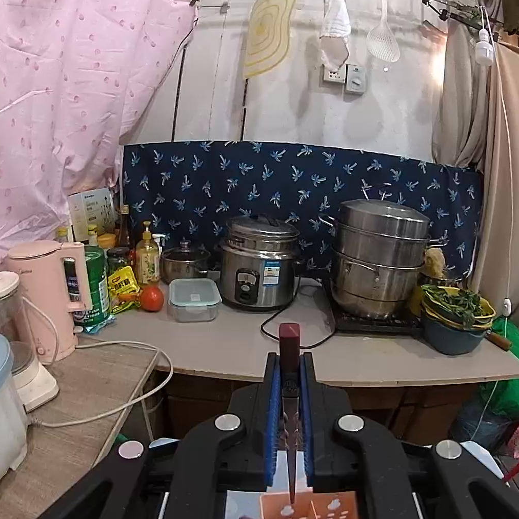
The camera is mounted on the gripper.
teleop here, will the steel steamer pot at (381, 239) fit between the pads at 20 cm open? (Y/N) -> N
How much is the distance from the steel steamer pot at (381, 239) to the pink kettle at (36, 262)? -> My estimate is 82.7 cm.
